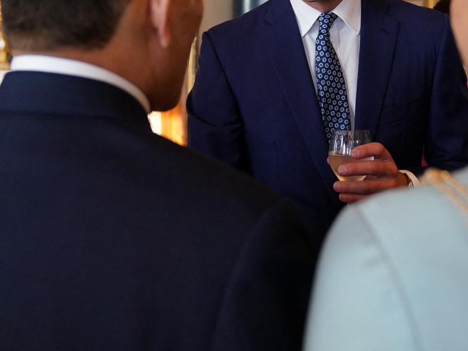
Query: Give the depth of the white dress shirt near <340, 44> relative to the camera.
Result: 5.8 feet.
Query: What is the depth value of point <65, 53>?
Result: The camera is 3.6 feet from point <65, 53>.
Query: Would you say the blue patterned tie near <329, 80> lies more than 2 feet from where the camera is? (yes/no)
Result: yes
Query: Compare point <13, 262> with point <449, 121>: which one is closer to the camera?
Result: It looks like point <13, 262> is nearer.
